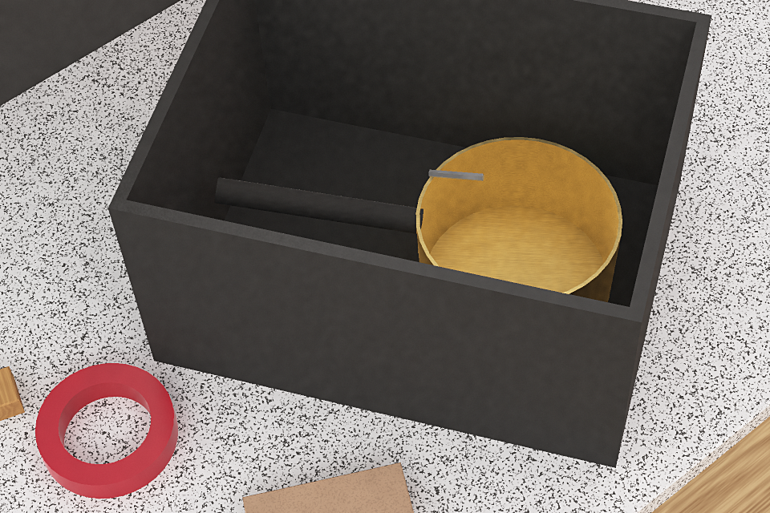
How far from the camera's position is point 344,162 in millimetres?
1478

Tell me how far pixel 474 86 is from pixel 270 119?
8.41 inches

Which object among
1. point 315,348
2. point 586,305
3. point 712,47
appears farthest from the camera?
point 712,47

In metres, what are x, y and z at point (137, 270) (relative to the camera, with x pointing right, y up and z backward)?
(-0.193, -0.011, -1.248)

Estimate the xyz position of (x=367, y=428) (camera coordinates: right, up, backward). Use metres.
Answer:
(-0.014, -0.142, -1.321)

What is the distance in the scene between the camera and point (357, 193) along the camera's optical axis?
4.778ft

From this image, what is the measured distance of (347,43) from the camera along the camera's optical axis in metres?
1.409

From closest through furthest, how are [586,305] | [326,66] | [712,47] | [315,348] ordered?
[586,305] → [315,348] → [326,66] → [712,47]

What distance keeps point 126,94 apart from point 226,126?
0.616 ft

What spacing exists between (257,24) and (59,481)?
435 mm

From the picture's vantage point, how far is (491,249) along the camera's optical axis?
1.410m

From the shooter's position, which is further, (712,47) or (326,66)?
(712,47)

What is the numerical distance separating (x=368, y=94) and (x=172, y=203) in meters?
0.251

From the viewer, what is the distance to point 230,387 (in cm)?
134.8

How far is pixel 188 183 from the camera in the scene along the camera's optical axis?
132.2 cm

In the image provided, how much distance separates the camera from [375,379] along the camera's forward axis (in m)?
1.283

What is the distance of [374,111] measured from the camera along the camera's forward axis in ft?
4.847

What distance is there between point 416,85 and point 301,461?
35.7cm

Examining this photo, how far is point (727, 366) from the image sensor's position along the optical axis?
1342mm

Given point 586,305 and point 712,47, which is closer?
point 586,305

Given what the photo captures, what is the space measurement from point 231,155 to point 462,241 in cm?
22.0

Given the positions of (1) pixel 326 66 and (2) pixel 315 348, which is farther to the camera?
(1) pixel 326 66

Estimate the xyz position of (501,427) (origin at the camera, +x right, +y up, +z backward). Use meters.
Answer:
(0.094, -0.138, -1.290)
